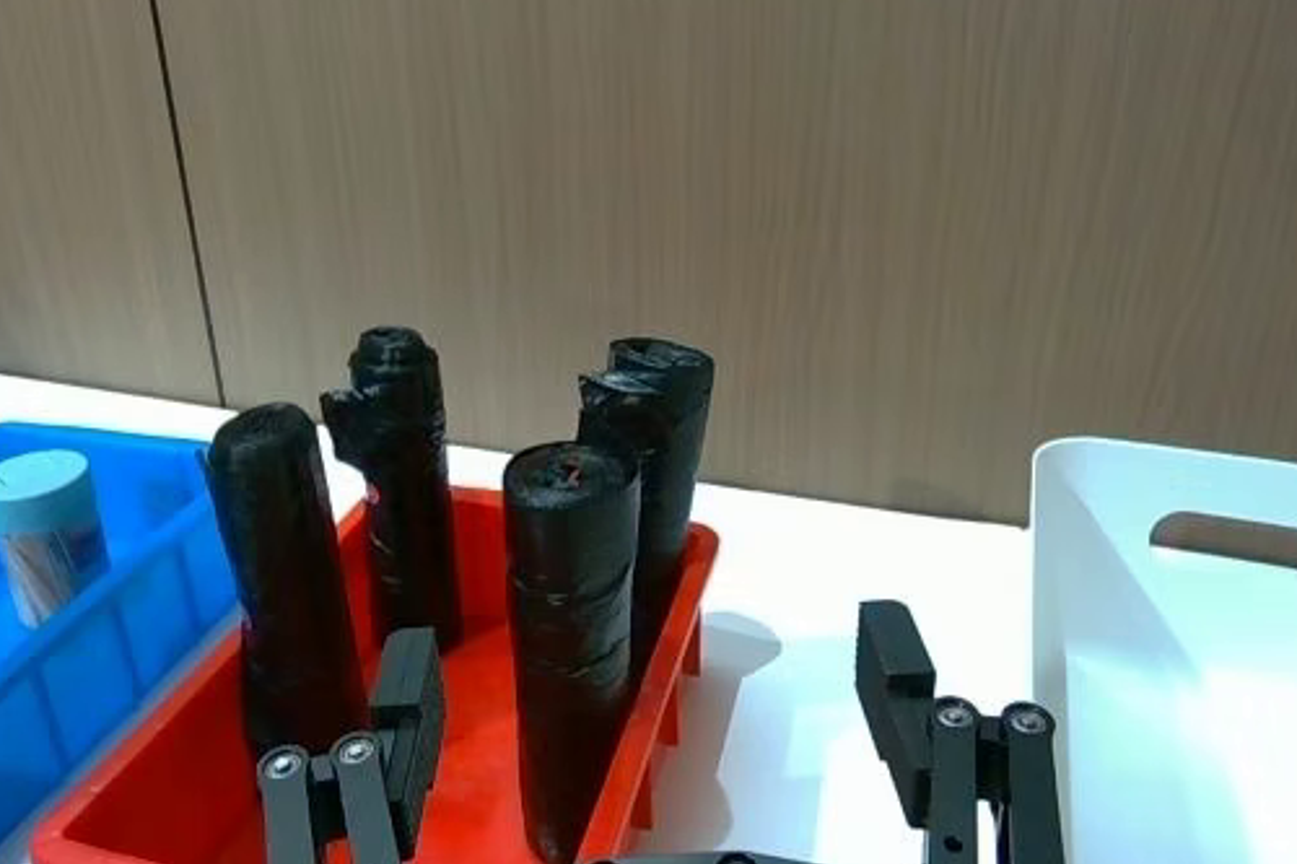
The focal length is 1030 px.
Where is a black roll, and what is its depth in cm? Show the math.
Pixel: (304, 694)
Endpoints: (237, 588), (337, 570)
Size in pixels = √((337 - 237)² + (588 - 570)²) = 102 px
Actual size ≈ 3.6 cm
Depth = focal length · actual size / size in pixels = 1030 · 3.6 / 102 = 36.4 cm
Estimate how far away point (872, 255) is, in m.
0.577
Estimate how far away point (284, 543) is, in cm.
36.9
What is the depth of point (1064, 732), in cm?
44.5
